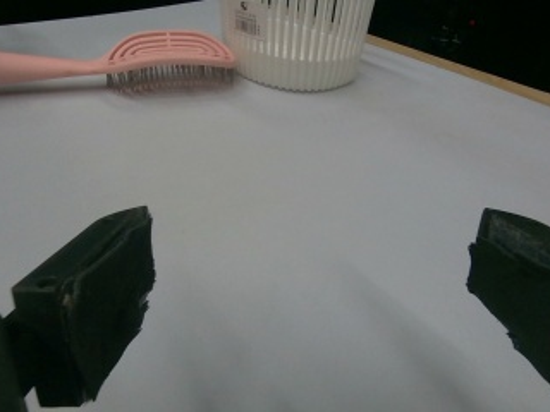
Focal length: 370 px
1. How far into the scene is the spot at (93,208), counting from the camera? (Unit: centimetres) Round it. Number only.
22
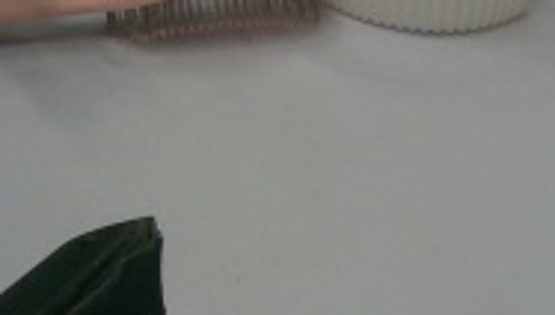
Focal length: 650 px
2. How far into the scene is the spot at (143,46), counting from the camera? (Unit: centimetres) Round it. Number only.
37
